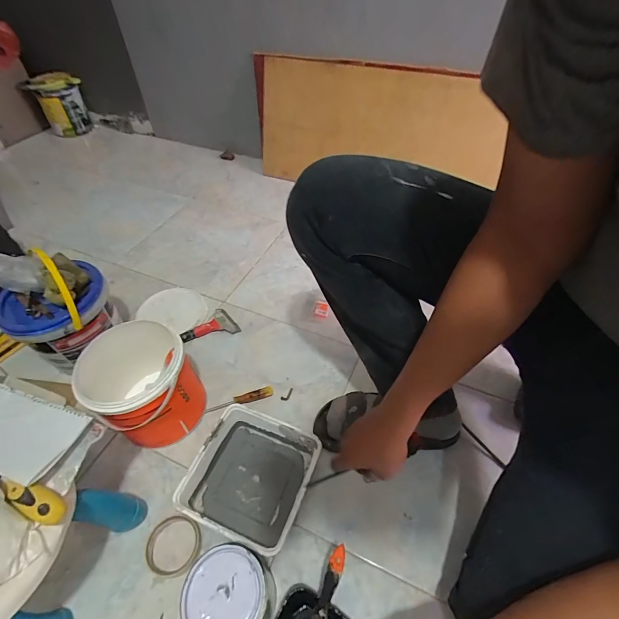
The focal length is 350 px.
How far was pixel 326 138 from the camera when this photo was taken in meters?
1.219

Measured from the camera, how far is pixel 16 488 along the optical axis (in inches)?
17.33

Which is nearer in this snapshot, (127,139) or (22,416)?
(22,416)

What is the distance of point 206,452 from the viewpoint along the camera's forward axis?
2.067 ft

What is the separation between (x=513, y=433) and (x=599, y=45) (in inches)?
27.31

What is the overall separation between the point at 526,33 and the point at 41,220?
56.57 inches

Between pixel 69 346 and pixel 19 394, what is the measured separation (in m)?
0.186

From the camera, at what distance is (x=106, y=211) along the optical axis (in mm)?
1252

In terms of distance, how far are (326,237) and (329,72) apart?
85.8 centimetres

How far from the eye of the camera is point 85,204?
126.4 cm

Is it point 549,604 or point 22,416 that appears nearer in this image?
point 549,604

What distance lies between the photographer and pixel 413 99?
41.93 inches

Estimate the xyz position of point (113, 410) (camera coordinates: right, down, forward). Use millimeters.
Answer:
(-312, 161, 560)

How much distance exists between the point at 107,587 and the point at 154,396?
30.1 cm

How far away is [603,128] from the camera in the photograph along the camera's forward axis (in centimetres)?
23.4

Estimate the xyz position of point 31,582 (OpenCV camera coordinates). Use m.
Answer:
(-0.321, 0.315, 0.408)

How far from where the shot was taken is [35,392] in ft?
1.786

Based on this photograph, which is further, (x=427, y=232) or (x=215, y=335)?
(x=215, y=335)

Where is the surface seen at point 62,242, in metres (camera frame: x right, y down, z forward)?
(-0.821, -0.222, 1.174)

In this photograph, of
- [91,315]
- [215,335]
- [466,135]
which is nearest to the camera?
[91,315]

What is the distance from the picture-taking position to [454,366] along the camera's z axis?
0.397 m

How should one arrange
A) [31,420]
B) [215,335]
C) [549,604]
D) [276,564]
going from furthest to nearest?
[215,335] → [276,564] → [31,420] → [549,604]

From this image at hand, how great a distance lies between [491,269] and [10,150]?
208.9 cm
